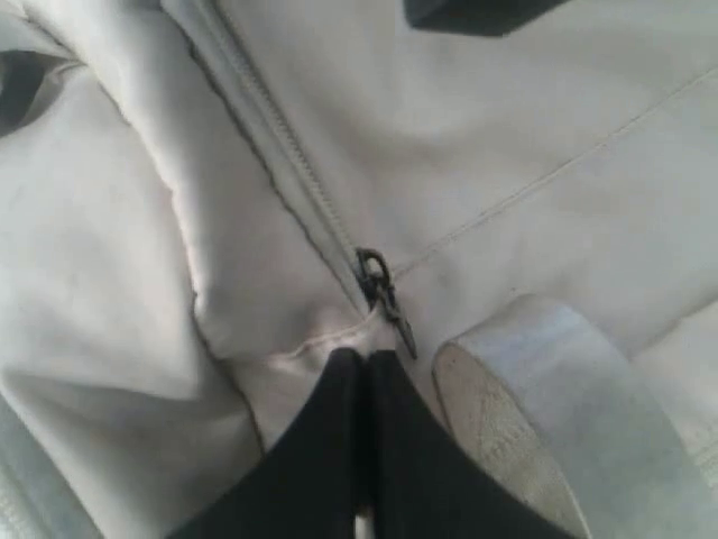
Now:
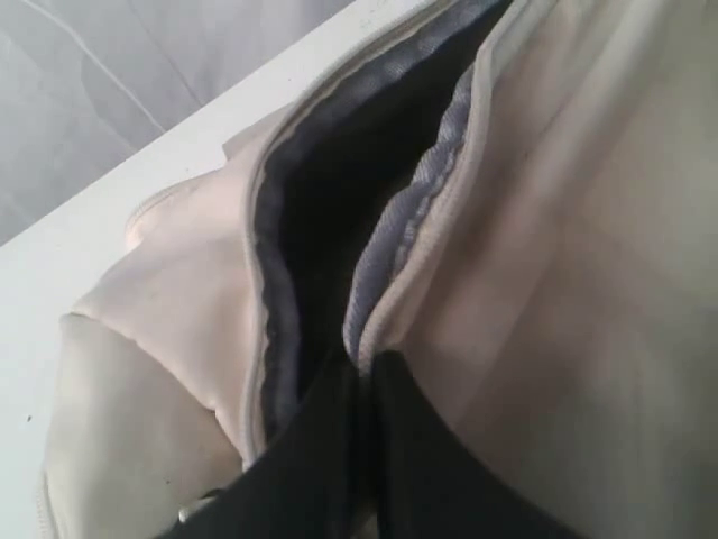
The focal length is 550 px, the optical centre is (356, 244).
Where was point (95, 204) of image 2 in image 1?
out of view
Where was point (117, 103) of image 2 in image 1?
out of view
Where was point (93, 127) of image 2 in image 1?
out of view
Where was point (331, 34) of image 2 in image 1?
out of view
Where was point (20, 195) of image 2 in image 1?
out of view
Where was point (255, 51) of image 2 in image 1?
out of view
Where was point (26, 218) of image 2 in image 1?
out of view
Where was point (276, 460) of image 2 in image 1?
on the gripper
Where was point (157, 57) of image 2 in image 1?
out of view
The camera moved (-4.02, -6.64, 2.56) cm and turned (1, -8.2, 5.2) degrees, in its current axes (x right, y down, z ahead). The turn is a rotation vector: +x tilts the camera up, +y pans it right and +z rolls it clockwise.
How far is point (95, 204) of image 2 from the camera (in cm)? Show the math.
Same point in image 1: out of view, so can't triangulate
Depth ~ 47.8 cm
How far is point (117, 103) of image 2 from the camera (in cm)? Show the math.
Same point in image 1: out of view, so can't triangulate
Depth ~ 53.9 cm
